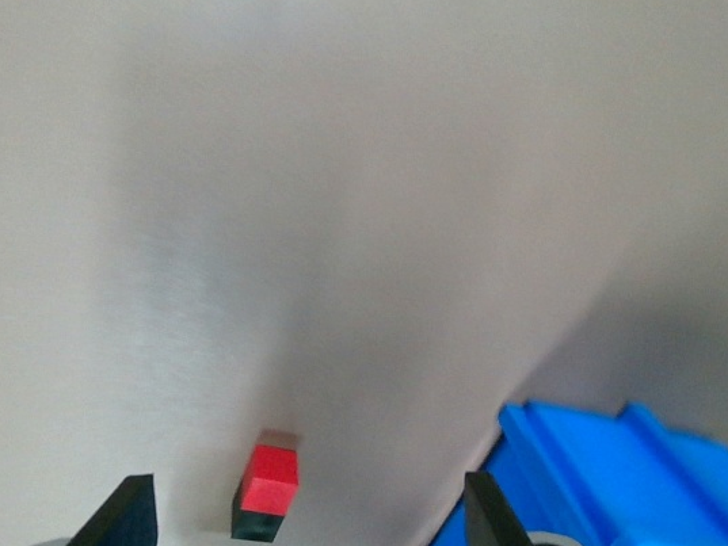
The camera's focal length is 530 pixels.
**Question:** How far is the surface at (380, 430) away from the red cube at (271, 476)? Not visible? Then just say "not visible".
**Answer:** approx. 94 mm

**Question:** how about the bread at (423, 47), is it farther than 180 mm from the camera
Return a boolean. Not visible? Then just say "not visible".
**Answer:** not visible

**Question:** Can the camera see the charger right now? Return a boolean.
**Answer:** false

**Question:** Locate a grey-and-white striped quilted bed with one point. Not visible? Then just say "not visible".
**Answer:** not visible

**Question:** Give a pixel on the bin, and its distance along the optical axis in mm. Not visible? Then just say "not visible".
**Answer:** (613, 507), 340 mm

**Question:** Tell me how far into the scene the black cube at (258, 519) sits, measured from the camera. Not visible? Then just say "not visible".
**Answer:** approx. 408 mm

